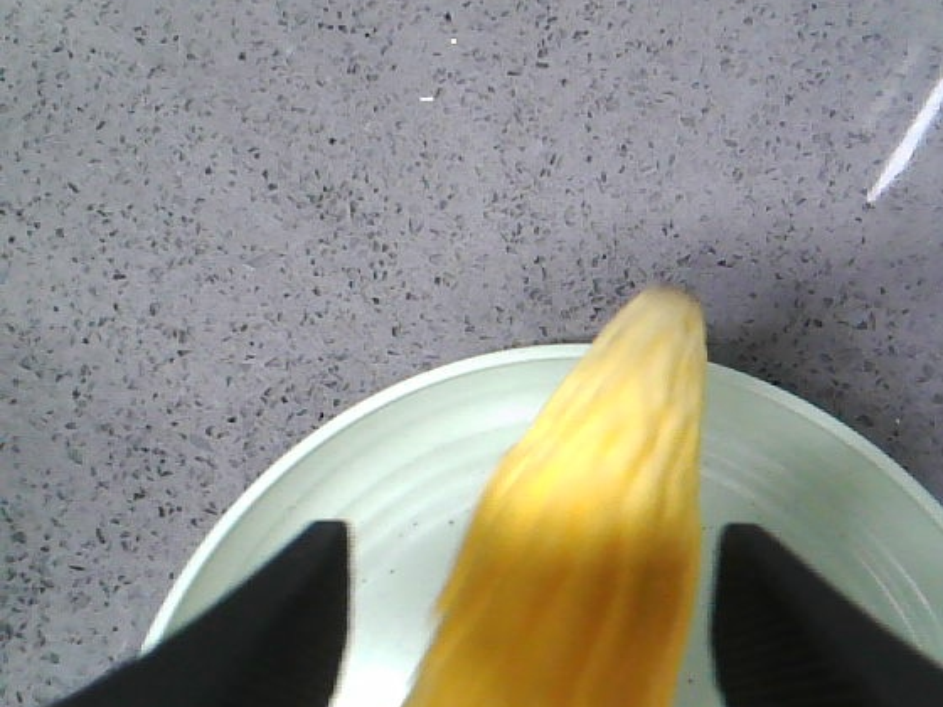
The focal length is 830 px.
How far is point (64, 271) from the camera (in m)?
0.230
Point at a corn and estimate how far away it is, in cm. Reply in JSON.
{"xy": [536, 706], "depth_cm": 11.9}
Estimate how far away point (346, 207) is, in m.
0.229
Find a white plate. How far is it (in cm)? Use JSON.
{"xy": [398, 468], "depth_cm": 19.7}
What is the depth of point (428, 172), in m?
0.230
